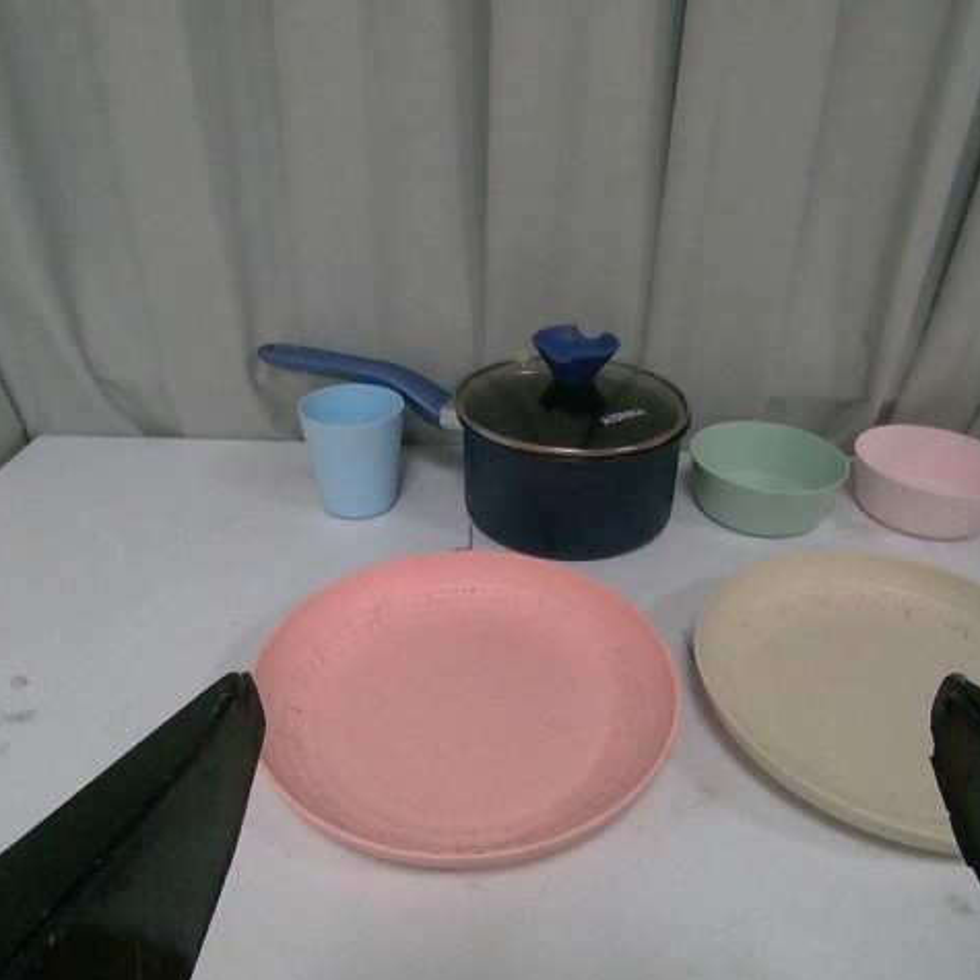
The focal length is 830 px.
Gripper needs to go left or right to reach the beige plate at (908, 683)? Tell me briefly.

For the beige plate at (908, 683), it's right.

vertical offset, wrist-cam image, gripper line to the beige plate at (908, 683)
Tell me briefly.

About 25.3 cm down.

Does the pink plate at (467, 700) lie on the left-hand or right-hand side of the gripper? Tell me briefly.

It's left for the pink plate at (467, 700).

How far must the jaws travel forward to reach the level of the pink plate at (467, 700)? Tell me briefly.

Around 26.4 cm forward.

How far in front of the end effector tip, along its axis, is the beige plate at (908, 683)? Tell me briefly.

Roughly 27.8 cm.

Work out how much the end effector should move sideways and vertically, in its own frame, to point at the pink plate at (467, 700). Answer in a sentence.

It's 2.9 cm left and 25.1 cm down in the gripper's frame.

